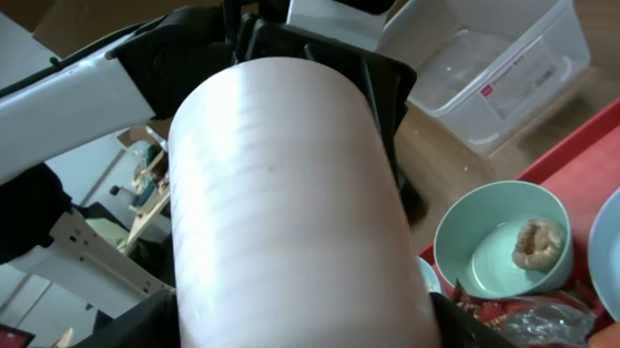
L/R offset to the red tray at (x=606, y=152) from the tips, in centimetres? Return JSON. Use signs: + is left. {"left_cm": -29.2}
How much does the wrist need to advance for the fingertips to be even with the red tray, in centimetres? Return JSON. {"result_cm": 24.9}
